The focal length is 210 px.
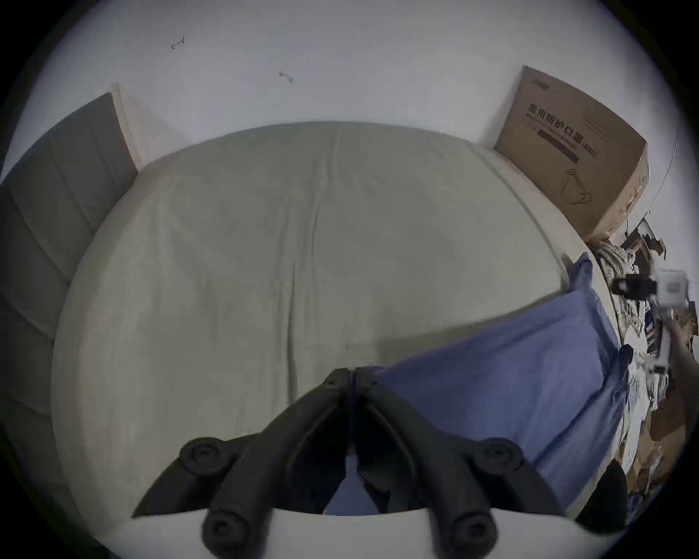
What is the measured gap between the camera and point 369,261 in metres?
0.232

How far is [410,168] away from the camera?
0.378 m

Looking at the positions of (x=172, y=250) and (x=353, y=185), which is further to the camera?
(x=353, y=185)

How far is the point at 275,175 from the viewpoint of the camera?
12.71 inches

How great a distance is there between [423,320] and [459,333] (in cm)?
4.3

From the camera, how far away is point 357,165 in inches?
14.22

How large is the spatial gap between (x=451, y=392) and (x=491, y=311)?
115 mm

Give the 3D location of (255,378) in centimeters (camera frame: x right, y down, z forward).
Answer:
(-8.1, 8.4, 15.3)

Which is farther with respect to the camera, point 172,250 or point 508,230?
point 508,230

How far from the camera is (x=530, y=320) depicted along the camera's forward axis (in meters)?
0.208

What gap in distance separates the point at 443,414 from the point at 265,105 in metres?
0.814

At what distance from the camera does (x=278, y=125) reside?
1.689 ft

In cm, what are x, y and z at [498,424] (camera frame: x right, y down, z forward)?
(14.5, 14.1, 13.5)

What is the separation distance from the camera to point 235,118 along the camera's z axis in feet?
1.506

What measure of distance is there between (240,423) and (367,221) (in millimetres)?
267

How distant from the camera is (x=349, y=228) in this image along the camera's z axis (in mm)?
258

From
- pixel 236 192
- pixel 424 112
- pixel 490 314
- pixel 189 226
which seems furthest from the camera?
pixel 424 112

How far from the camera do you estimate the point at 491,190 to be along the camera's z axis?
1.272ft

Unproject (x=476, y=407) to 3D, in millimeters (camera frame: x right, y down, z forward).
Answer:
(119, 120, 147)

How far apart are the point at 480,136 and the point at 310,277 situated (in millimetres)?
984

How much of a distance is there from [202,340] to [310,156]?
380mm

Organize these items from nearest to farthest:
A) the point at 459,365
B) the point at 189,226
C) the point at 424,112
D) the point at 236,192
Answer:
the point at 459,365, the point at 189,226, the point at 236,192, the point at 424,112

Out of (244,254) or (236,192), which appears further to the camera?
(236,192)
